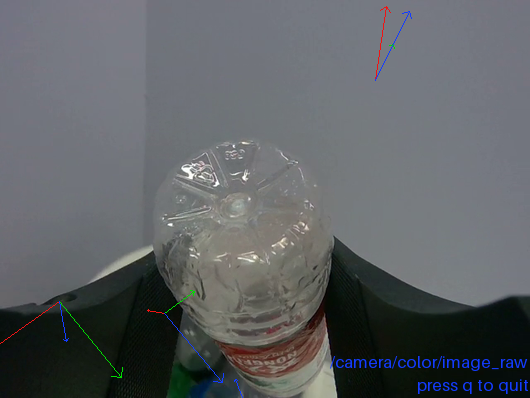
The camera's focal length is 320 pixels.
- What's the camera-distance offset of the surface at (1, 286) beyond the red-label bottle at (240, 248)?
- 25.0cm more distance.
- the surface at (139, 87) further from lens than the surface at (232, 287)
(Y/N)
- Y
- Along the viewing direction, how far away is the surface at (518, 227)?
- Its depth is about 38.4cm.
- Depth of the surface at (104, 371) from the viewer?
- 8.0cm.
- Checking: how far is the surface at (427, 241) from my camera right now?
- Around 43.0cm.
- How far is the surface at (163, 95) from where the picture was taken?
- 44.4cm from the camera.
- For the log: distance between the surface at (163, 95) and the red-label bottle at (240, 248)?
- Roughly 40.9cm in a straight line.
